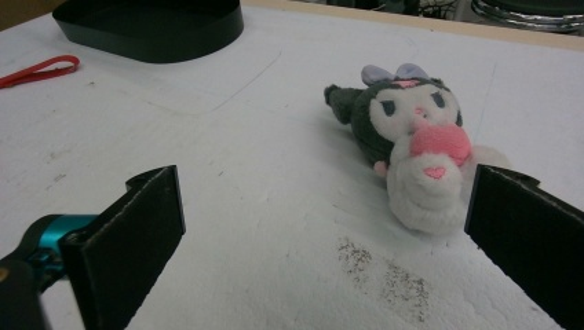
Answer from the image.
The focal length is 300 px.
What distance separates the point at column 219, row 227 from the camera? Give it in inches. Reply in plain English. The camera is 7.2 inches from the point at column 219, row 227.
Figure out whether the plush toy at column 415, row 153 or the point at column 387, row 22 is nearer the camera. Reply in plain English. The plush toy at column 415, row 153 sits closer.
Tell me how far into the scene the point at column 225, row 84 sits, measured from the camera. Give it in inches. Reply in plain English. Looks like 11.6 inches.
Roughly how far is the point at column 225, row 84 from the point at column 464, row 304 in the actual scene? Give it in inches. Reply in plain English. Straight line: 10.2 inches.
Which object lies further away from the lens, the point at column 464, row 304 or the point at column 261, row 74? Reply in plain English. My answer is the point at column 261, row 74.
Going by depth from the camera, is the point at column 53, row 124 the nearer one relative to the point at column 285, row 140? Write 1 for yes and 0 for no. 0
